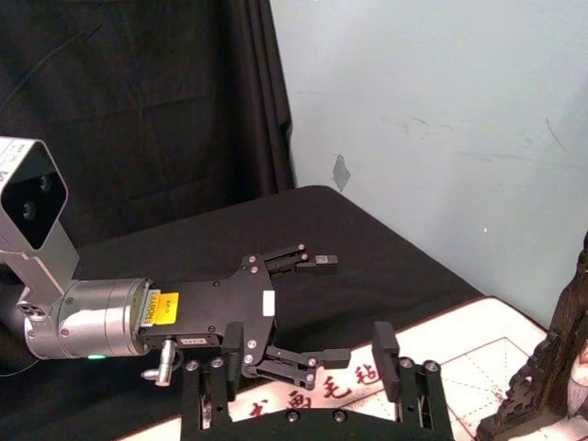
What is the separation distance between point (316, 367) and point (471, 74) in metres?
0.331

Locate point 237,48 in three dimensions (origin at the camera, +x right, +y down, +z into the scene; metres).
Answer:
(-0.120, -0.381, 0.794)

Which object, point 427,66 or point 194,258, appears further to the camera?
point 194,258

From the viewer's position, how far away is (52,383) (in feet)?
1.303

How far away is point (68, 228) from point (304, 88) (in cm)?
56.9

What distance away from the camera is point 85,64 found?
674 mm

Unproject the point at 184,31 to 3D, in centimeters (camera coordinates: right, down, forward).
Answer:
(-22.4, -39.4, 74.8)

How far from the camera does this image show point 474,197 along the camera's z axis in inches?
16.27

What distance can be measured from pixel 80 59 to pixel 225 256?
46.6 cm

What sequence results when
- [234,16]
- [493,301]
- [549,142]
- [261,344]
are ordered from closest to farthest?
[261,344] < [549,142] < [493,301] < [234,16]

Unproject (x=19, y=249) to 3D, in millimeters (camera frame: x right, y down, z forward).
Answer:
(-133, 14, 175)

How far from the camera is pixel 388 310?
0.422m

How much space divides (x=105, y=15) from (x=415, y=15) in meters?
0.567

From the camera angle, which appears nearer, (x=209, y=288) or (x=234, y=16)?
(x=209, y=288)

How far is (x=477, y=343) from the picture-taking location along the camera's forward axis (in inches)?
14.29

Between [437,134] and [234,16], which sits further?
[234,16]

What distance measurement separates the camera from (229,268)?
54.8cm

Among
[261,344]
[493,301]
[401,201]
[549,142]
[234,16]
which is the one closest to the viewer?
[261,344]

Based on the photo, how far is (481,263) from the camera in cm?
42.8

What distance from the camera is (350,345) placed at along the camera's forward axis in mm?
386

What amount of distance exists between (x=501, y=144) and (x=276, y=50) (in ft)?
1.968

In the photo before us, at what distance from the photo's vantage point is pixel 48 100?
0.659 meters

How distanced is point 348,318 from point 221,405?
318mm
